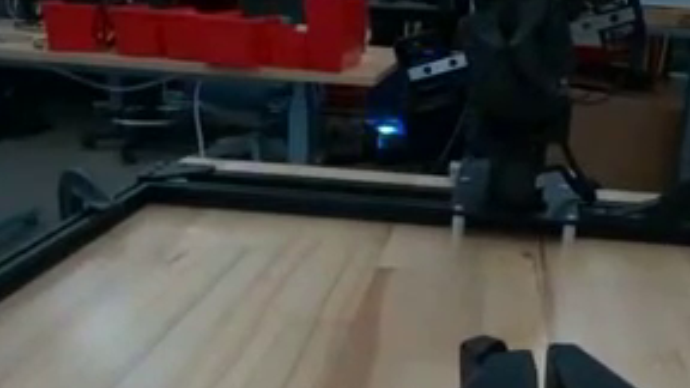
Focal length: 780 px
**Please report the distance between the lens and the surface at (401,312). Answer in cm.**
I'd say 57.9 cm.

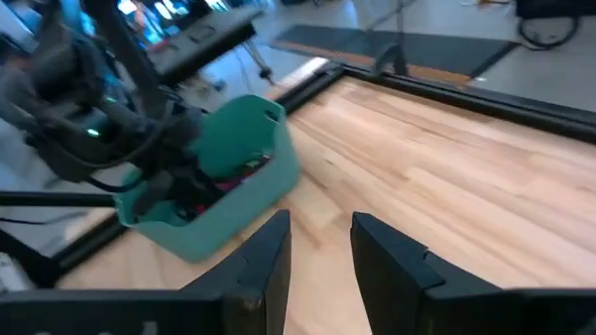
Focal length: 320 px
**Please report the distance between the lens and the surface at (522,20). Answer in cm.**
I'd say 210.4 cm.

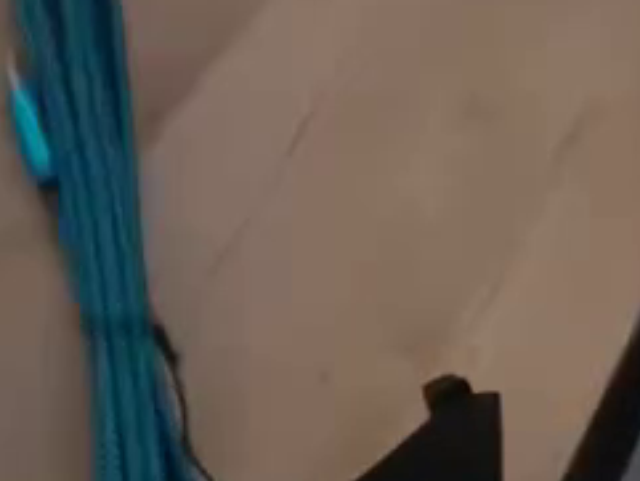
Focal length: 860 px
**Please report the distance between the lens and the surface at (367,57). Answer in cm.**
I'd say 24.0 cm.

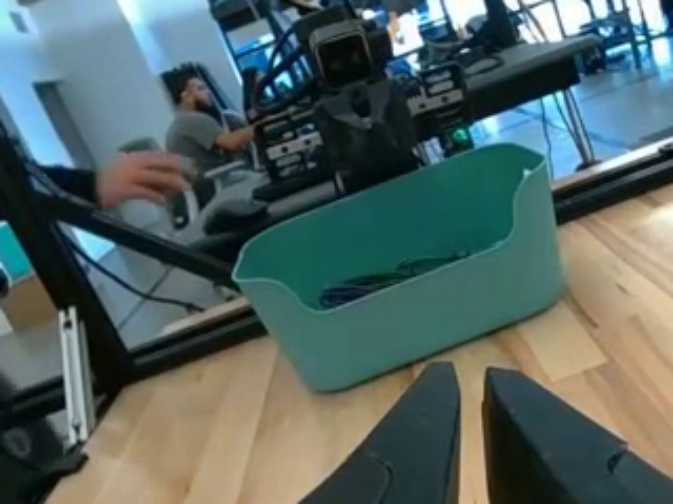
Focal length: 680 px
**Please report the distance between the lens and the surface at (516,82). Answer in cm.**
I'd say 104.7 cm.

